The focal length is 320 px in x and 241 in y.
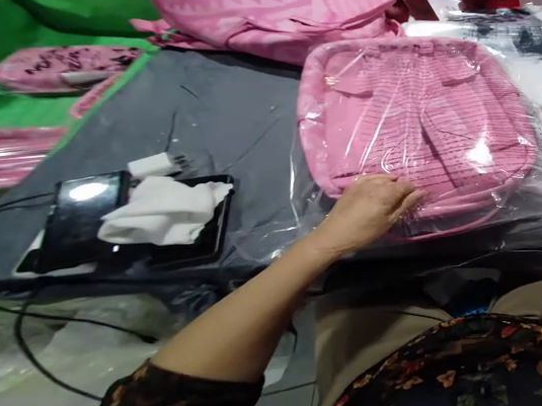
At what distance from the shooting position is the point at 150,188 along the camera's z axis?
0.619m

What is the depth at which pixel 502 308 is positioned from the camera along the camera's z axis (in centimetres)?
44.9

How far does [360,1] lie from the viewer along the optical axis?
65.9cm

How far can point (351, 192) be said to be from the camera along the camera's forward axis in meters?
0.366

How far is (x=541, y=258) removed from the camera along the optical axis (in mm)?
395

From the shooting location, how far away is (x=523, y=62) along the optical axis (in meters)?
0.550

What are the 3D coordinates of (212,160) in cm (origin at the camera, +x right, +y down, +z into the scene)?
(-8.9, -9.3, 67.1)

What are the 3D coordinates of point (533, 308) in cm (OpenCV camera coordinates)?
(34.8, 23.7, 41.5)

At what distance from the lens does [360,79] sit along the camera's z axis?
0.548 metres

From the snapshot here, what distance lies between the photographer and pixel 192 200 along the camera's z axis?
592 mm

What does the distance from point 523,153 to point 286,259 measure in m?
0.306

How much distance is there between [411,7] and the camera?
707 millimetres

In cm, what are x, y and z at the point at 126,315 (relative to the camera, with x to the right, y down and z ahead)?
(-20.6, 24.8, 85.6)
